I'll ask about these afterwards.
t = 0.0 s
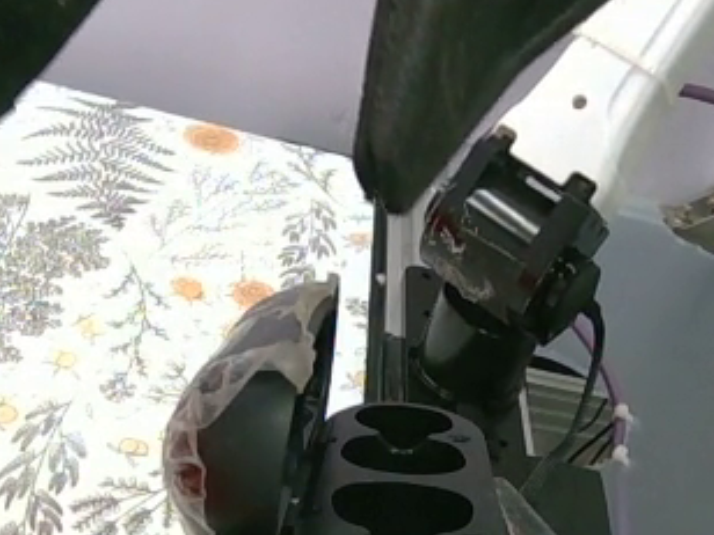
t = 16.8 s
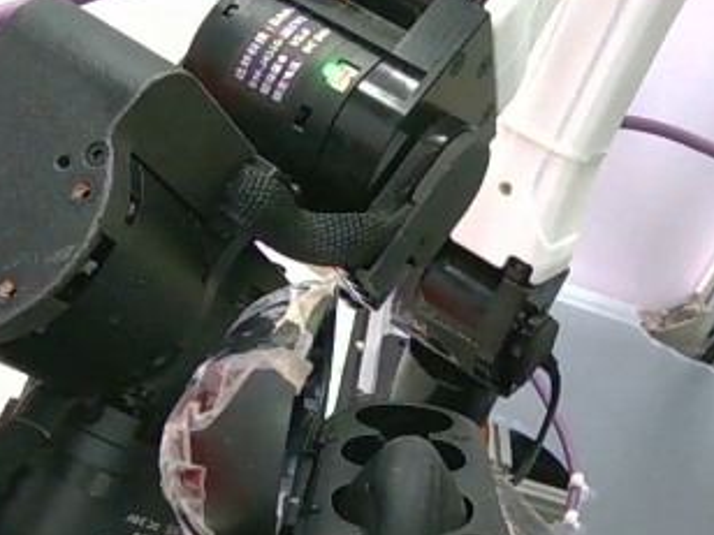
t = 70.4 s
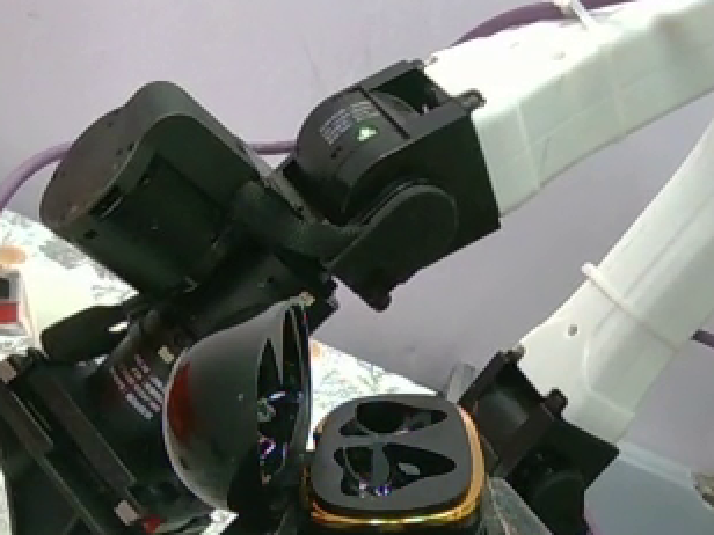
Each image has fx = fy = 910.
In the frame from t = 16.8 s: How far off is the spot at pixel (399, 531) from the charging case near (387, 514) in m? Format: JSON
{"answer_m": 0.003}

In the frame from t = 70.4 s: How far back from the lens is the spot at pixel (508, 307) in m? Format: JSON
{"answer_m": 0.798}

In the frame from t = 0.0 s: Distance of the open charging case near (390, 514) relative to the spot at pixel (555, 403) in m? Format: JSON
{"answer_m": 0.448}

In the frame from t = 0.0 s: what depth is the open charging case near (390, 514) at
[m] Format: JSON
{"answer_m": 0.114}

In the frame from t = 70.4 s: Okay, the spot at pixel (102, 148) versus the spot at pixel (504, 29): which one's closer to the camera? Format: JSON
{"answer": "spot at pixel (102, 148)"}

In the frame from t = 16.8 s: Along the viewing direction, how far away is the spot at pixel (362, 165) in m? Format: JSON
{"answer_m": 0.231}

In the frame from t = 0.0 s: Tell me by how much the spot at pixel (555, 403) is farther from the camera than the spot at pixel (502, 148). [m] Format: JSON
{"answer_m": 0.108}

